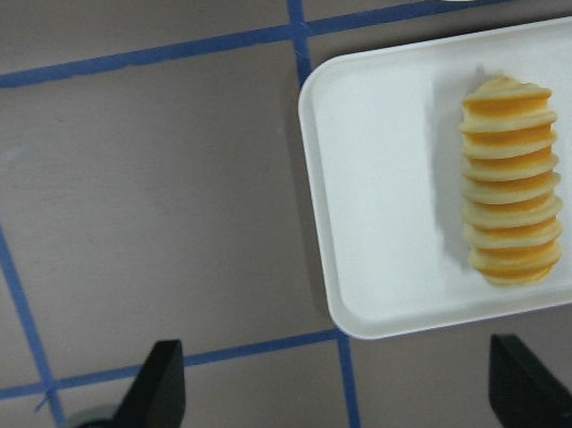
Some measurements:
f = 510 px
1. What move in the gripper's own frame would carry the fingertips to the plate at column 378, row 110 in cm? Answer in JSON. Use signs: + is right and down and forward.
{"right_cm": 4.6, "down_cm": -7.6, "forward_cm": 20.6}
